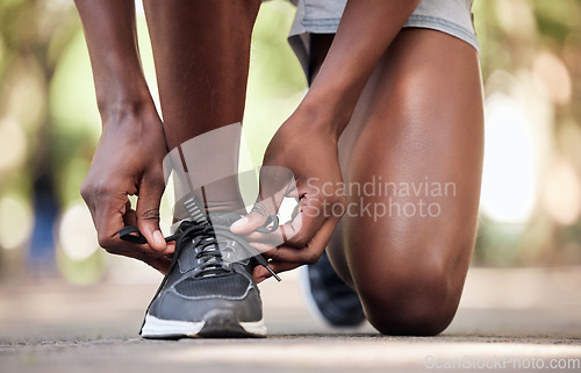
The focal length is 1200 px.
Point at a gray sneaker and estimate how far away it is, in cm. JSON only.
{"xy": [207, 285], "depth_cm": 107.1}
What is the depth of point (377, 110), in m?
1.318
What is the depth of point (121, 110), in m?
1.150
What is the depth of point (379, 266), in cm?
127.7
